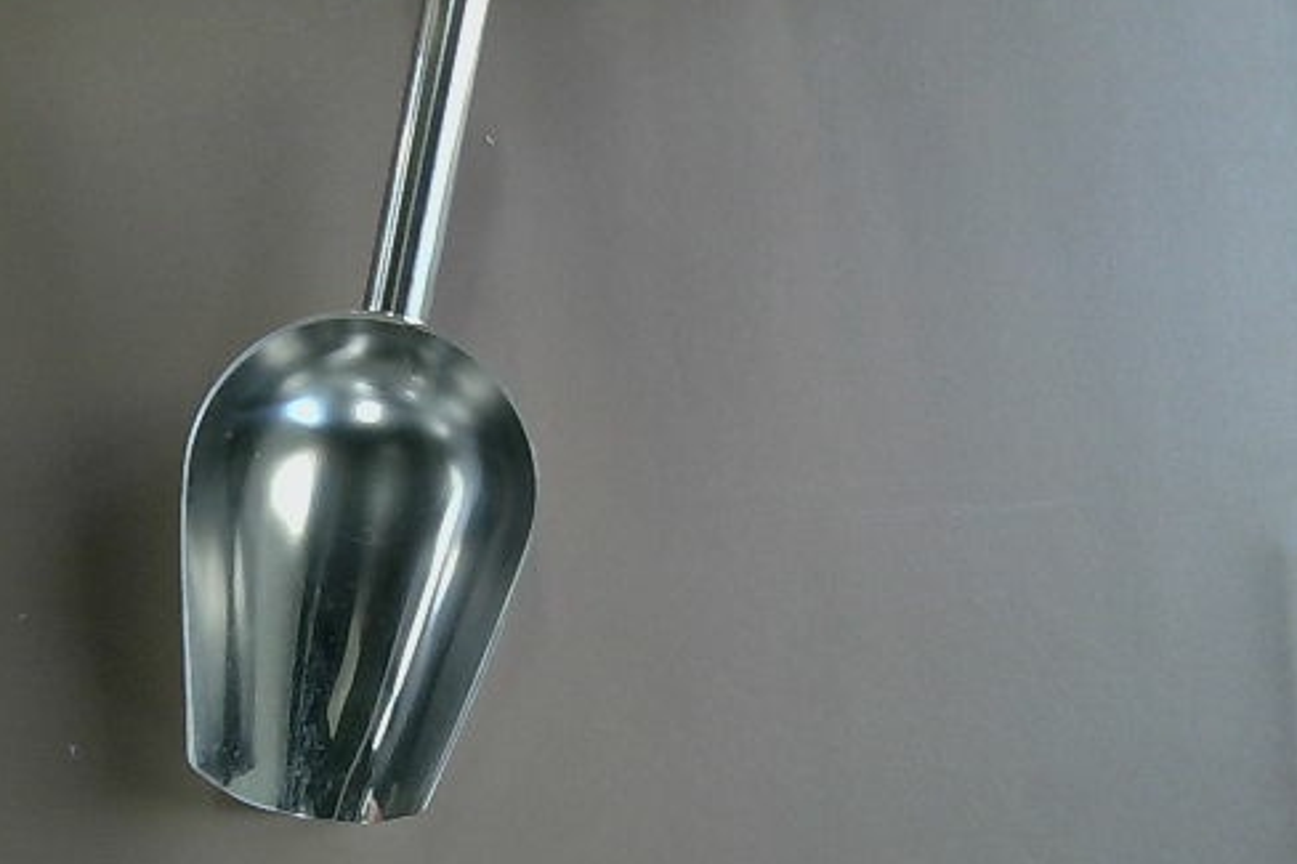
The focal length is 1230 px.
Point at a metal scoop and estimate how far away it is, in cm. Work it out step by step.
Location: (360, 602)
Edges: (205, 400), (508, 400)
Size in pixels = 508 − 205 = 303 px
Actual size ≈ 8.1 cm
Depth = focal length × actual size / size in pixels = 1230 × 8.1 / 303 = 32.9 cm
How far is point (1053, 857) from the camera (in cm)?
37.9
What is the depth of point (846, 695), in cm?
37.7
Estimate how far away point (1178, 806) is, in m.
0.38
